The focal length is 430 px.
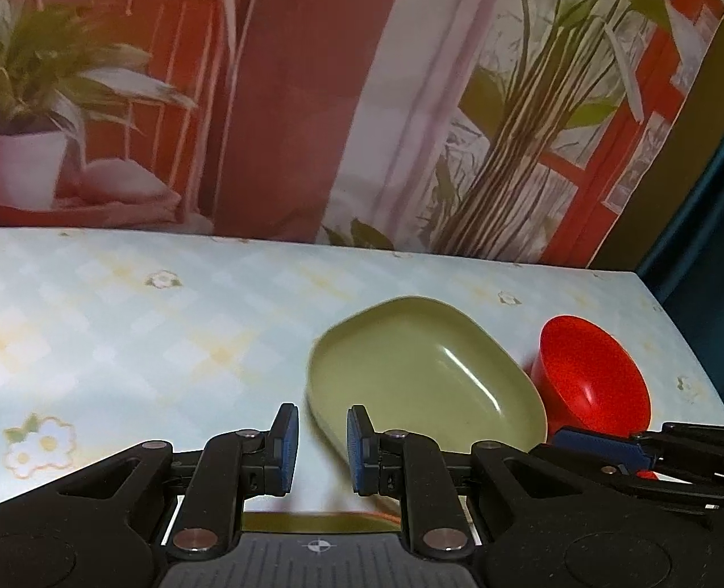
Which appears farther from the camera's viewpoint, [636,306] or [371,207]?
[636,306]

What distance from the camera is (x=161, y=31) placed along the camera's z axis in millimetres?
261

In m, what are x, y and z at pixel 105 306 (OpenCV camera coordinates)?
(-0.173, 0.007, 0.252)

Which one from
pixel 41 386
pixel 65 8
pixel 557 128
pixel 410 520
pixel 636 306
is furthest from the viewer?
pixel 636 306

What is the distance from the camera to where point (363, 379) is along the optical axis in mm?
266

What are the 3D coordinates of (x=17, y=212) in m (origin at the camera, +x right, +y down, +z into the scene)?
(-0.341, -0.088, 0.318)

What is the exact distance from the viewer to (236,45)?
0.288 m

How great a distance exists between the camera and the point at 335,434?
22.3 cm

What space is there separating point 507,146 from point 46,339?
440mm

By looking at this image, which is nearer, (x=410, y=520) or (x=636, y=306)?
(x=410, y=520)

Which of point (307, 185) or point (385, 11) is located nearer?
point (385, 11)

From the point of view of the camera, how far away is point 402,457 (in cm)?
10.0

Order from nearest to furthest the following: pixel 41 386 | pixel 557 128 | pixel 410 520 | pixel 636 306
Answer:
pixel 410 520 → pixel 41 386 → pixel 557 128 → pixel 636 306

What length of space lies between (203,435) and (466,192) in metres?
0.358

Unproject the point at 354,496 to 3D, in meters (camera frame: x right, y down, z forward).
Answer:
(-0.002, 0.111, 0.217)

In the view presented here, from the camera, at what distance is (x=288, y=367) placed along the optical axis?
26.8cm

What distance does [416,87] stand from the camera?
35.0 centimetres

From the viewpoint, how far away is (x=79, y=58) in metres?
0.251

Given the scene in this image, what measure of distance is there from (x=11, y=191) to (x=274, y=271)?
0.938 feet

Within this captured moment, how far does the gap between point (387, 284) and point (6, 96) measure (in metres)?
0.387

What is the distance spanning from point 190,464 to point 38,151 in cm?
37.0

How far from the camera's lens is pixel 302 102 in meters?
0.343

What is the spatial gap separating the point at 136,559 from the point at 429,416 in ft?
0.766
